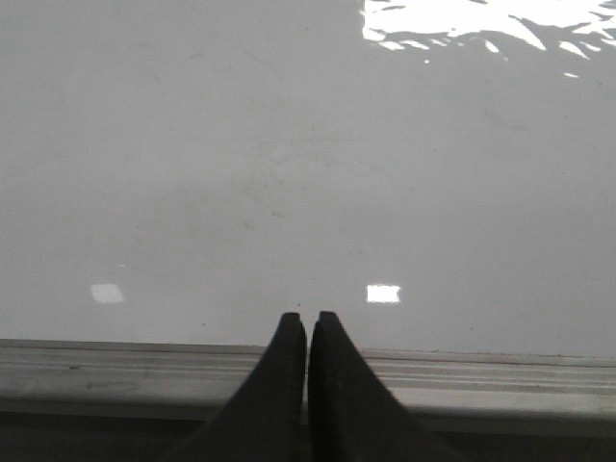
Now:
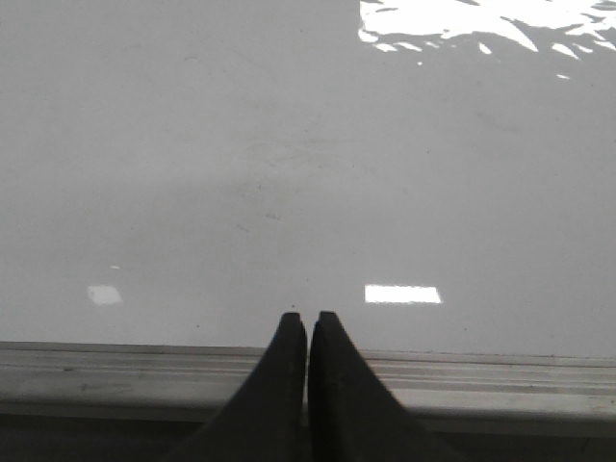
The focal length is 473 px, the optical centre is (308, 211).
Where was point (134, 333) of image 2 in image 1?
[139, 331]
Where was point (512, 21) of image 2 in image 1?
[520, 20]
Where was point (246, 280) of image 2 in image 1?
[252, 279]
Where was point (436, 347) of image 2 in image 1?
[442, 347]
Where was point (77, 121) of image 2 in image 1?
[83, 119]
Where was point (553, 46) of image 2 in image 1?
[561, 45]
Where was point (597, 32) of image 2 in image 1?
[605, 30]
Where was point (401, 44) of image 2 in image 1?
[408, 43]
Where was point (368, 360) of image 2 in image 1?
[372, 359]
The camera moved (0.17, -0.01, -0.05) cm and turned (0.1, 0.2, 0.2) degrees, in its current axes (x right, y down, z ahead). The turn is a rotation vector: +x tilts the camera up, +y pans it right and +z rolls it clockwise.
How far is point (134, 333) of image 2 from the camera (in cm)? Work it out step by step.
In image 1: (139, 331)
Lens distortion: small
With the camera's turn undone = (139, 331) rotated by (-0.1, -0.2, -0.2) degrees = (137, 333)
Disparity in x = 137 - 134 = 3 px, too small to triangulate
Depth ~ 17.5 cm
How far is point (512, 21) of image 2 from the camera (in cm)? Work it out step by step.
In image 1: (520, 20)
Lens distortion: small
With the camera's turn undone = (520, 20) rotated by (-0.1, -0.2, -0.2) degrees = (517, 21)
Disparity in x = 517 - 512 = 5 px, too small to triangulate
Depth ~ 17.6 cm
